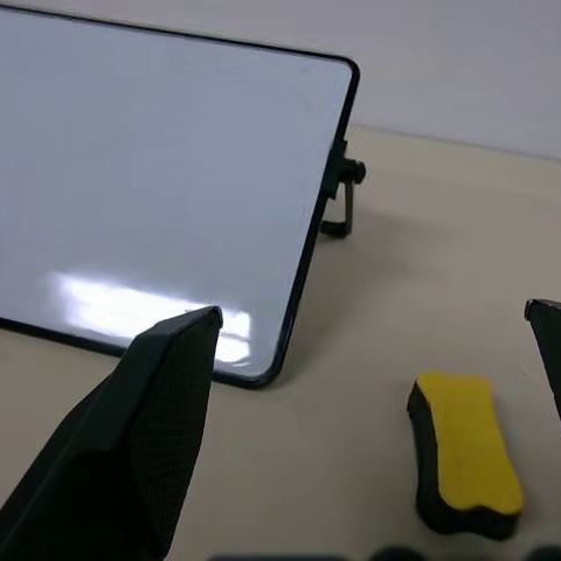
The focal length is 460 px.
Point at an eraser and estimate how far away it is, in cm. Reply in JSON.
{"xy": [465, 466], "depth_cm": 18.5}
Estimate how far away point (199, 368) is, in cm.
8.7
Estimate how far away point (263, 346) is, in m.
0.23
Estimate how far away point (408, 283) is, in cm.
32.2
